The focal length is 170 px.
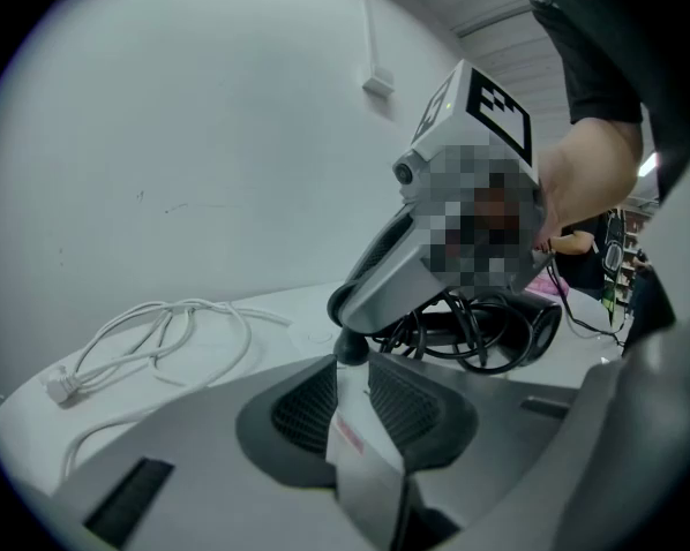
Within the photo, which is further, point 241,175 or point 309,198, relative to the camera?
point 309,198

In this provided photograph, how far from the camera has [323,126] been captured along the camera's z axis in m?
0.31

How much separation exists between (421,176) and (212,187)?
331 millimetres

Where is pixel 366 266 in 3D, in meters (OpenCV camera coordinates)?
(0.017, -0.007, 0.141)

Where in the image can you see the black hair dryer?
(518,331)

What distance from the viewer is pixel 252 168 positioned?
10.68 inches

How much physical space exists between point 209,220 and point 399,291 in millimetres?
331

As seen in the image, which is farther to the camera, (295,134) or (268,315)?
(295,134)

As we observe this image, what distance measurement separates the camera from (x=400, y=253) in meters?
0.10

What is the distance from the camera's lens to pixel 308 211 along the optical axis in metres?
0.35

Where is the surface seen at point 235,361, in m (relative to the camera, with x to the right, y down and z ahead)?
(-0.115, 0.091, 0.156)

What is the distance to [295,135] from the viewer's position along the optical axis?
292 mm

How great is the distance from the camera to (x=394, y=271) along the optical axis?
0.10 m

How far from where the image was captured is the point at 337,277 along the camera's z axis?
1.367 feet

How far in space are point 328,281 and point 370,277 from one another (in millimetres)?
298

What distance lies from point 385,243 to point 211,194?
12.32 inches

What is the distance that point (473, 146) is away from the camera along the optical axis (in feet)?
0.27

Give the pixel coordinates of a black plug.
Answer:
[349,348]

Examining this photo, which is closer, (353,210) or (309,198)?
(309,198)
